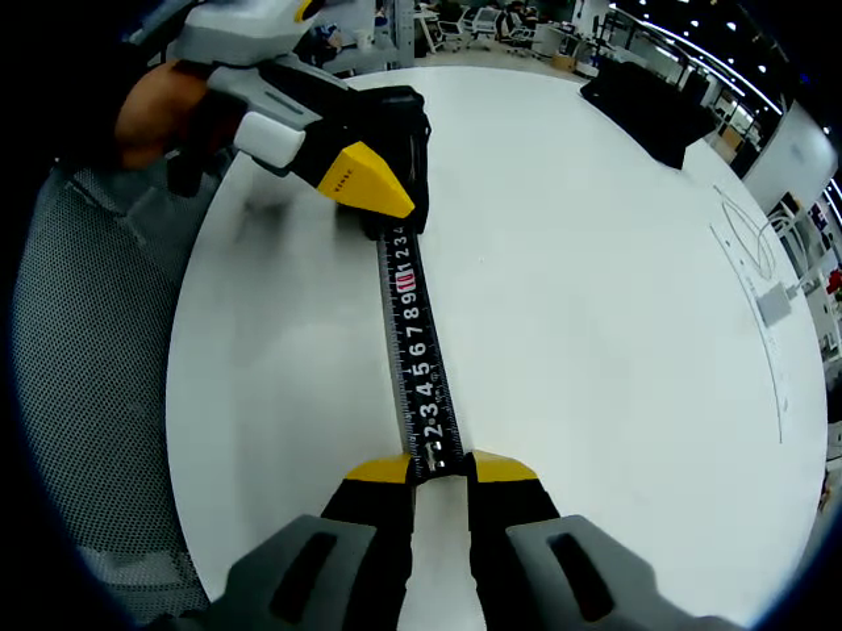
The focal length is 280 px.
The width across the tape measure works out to two centimetres.
